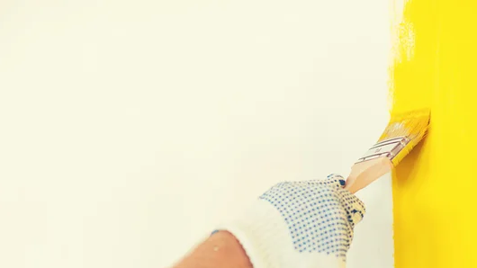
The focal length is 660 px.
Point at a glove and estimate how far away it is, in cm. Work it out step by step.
Position in the image: (299, 236)
Edge pixels: (252, 264), (356, 198)
Apparent size = √((356 - 252)² + (264 - 198)²) = 123 px
Real size ≈ 13.3 cm
Depth = focal length × real size / apparent size = 660 × 13.3 / 123 = 71.4 cm
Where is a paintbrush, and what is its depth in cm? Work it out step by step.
Position in the image: (389, 147)
Edge pixels: (348, 190), (428, 109)
Apparent size = √((428 - 348)² + (190 - 109)²) = 114 px
Real size ≈ 13.7 cm
Depth = focal length × real size / apparent size = 660 × 13.7 / 114 = 79.3 cm
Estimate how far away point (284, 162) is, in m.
0.914
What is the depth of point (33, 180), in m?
0.941
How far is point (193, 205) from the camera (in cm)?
92.4
